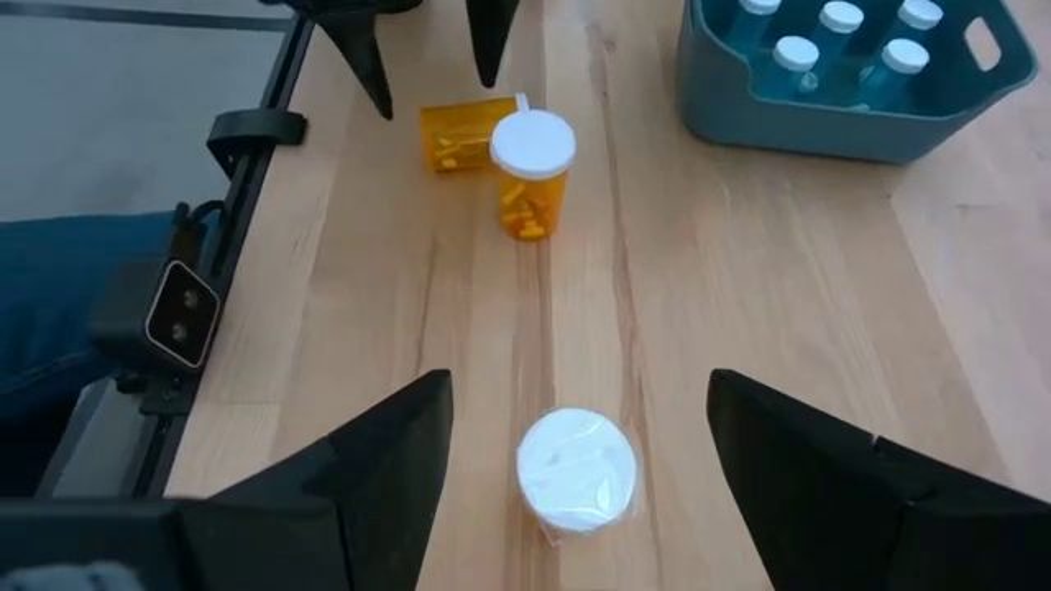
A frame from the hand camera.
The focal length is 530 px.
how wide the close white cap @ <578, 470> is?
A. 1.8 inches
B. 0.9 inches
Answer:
A. 1.8 inches
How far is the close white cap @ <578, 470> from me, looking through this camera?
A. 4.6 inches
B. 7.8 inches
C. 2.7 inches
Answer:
B. 7.8 inches
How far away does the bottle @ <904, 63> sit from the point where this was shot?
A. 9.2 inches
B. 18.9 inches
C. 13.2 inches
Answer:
C. 13.2 inches
